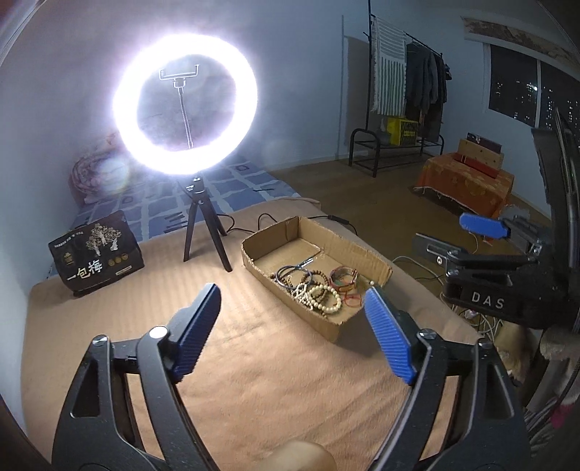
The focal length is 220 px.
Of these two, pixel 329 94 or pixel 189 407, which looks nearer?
pixel 189 407

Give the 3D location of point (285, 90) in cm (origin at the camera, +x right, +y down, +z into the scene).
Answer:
(-3.9, -112.8, 158.0)

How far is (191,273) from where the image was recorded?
0.449 metres

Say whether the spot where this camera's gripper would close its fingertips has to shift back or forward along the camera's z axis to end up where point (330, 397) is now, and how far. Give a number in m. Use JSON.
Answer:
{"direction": "forward", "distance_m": 0.110}

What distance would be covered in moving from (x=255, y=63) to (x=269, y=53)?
0.474 feet

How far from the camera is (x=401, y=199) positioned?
144.9cm

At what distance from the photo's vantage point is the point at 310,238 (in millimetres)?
514

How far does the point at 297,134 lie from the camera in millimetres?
1845

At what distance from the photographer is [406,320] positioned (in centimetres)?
8.3

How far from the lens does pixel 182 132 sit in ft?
1.120

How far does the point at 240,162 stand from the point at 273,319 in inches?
37.69

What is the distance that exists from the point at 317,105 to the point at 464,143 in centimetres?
132.4

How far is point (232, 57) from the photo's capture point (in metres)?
0.288

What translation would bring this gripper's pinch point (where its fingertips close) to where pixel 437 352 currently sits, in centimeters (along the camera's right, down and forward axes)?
(5.5, 1.1, -7.0)

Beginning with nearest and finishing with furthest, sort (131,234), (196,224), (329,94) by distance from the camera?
1. (131,234)
2. (196,224)
3. (329,94)

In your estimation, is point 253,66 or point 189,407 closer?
point 189,407

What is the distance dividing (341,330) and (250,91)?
420 millimetres

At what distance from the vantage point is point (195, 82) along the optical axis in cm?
29.5

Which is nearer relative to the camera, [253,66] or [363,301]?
[363,301]

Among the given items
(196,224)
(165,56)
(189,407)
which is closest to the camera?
(189,407)

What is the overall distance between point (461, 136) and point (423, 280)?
241.0cm

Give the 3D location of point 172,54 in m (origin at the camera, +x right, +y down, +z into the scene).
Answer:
(-0.193, -0.283, 0.242)

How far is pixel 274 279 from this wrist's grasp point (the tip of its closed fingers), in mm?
306

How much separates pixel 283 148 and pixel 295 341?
69.23 inches

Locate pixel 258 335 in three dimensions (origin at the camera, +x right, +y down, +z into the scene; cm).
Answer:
(-5.2, 17.3, 33.2)

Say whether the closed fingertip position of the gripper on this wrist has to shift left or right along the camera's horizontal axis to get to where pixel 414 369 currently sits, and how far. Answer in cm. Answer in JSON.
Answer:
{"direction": "right", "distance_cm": 4.4}

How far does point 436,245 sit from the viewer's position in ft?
0.455
